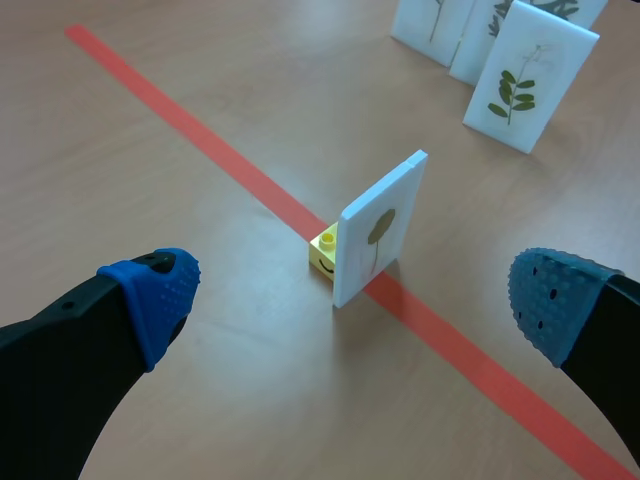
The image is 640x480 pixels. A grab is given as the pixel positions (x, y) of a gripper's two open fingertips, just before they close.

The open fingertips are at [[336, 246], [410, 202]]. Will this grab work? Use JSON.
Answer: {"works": false, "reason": "too_narrow"}

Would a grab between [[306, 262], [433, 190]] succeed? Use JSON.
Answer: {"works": true}

